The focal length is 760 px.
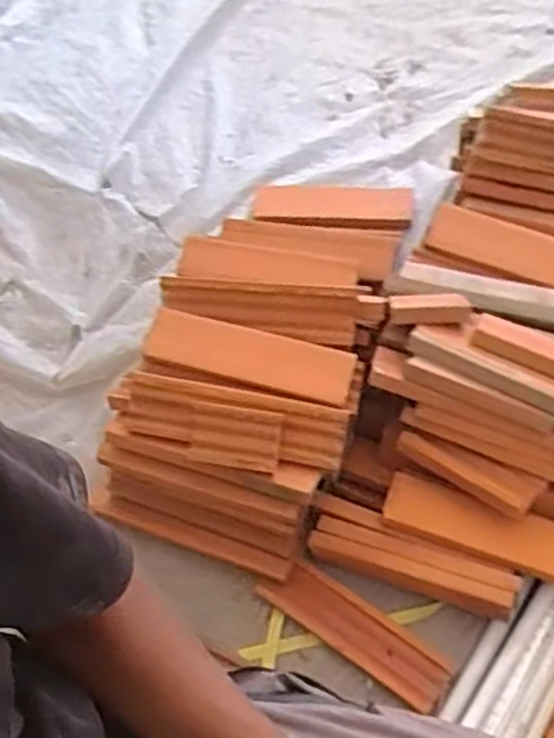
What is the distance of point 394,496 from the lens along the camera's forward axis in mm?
828

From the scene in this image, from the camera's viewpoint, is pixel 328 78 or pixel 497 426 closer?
pixel 497 426

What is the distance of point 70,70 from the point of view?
1.345m

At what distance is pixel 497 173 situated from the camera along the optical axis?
1002 mm

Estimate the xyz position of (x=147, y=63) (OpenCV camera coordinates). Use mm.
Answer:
(-224, -531, 1394)

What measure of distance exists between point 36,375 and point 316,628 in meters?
0.504

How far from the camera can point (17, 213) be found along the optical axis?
1.207 m

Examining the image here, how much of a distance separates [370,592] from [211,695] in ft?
1.424

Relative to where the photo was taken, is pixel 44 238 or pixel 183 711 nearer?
pixel 183 711

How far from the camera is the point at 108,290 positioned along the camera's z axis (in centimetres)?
111.1

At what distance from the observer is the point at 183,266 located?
3.425 feet

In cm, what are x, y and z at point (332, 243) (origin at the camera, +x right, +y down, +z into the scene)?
(7.3, -16.1, 99.5)

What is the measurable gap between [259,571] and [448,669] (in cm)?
23.2

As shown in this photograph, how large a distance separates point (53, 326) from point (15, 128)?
0.379 m

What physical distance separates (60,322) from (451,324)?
0.562 m

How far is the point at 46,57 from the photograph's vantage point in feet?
4.471

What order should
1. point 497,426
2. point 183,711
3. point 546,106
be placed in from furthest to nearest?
point 546,106 → point 497,426 → point 183,711

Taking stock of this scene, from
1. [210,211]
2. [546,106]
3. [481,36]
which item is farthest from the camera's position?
[481,36]

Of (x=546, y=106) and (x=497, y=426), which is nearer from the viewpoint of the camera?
(x=497, y=426)

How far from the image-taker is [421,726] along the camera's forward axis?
1.971 ft

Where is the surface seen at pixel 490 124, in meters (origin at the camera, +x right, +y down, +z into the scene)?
(0.273, -0.310, 0.988)

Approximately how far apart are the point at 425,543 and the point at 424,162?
0.632 metres

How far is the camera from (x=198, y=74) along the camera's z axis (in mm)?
1298
